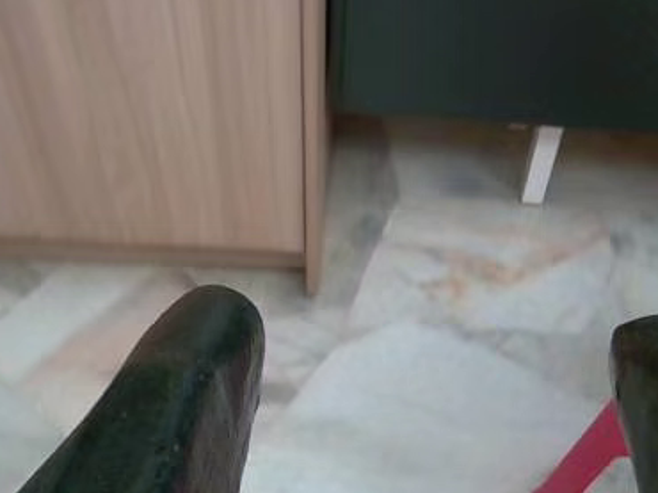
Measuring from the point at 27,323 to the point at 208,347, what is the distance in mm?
1032

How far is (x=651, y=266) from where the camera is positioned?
3.741 feet

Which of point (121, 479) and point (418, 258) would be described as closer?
point (121, 479)

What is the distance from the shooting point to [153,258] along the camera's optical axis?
1.078 metres

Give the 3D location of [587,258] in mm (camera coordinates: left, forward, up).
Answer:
(-423, 1152, -20)

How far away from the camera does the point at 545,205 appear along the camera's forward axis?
4.104 ft

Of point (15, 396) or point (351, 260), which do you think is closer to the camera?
point (15, 396)

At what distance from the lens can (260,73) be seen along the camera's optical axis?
84.3 cm

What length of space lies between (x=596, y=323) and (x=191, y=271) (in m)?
0.613

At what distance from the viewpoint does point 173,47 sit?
2.719 ft

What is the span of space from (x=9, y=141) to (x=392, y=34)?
0.500m

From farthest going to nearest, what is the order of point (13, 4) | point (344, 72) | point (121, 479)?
point (344, 72), point (13, 4), point (121, 479)

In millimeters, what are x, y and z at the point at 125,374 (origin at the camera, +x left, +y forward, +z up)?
(21, 76, -13)

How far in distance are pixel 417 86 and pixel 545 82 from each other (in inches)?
7.02

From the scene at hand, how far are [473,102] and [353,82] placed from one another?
0.174m

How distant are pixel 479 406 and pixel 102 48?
2.059 feet

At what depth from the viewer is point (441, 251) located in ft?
3.796

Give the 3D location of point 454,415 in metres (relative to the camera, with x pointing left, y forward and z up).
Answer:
(-0.164, 0.922, -0.221)

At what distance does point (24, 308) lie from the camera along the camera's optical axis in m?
1.048

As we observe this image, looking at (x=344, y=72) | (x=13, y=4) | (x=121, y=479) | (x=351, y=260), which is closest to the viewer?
(x=121, y=479)

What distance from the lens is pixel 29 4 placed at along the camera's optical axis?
2.645ft

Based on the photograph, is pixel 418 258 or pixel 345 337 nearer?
pixel 345 337

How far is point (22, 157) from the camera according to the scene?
93.7 centimetres
